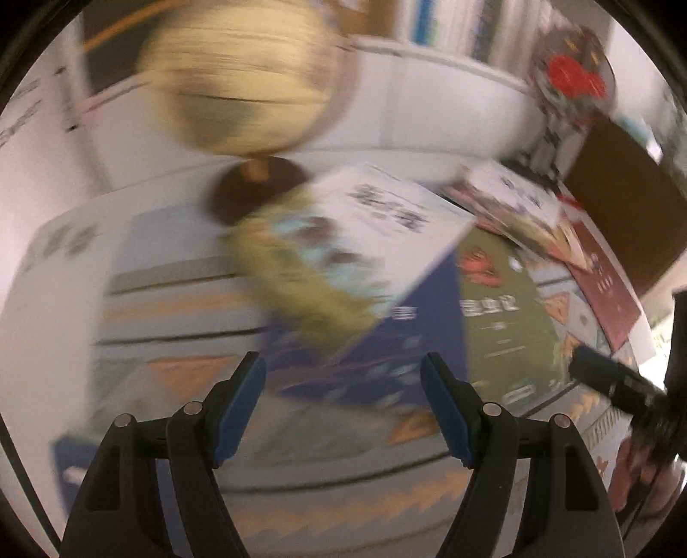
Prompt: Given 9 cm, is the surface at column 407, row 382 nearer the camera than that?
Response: nope

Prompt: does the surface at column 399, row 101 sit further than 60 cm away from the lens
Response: nope

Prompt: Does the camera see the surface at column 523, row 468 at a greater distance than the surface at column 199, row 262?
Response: nope

